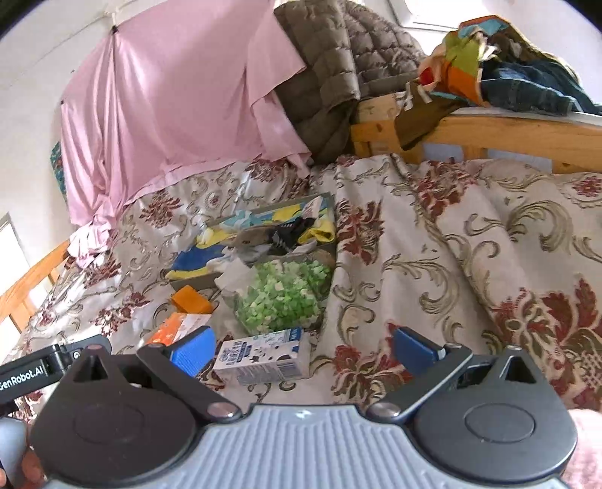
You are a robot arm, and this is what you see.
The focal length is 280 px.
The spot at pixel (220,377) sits 0.315 meters from the camera.
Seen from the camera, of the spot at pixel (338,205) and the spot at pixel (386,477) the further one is the spot at pixel (338,205).
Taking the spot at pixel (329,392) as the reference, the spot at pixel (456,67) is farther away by 0.097 meters.
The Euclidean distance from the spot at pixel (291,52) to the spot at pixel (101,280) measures 0.917 meters.
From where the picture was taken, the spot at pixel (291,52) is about 0.738 meters away.
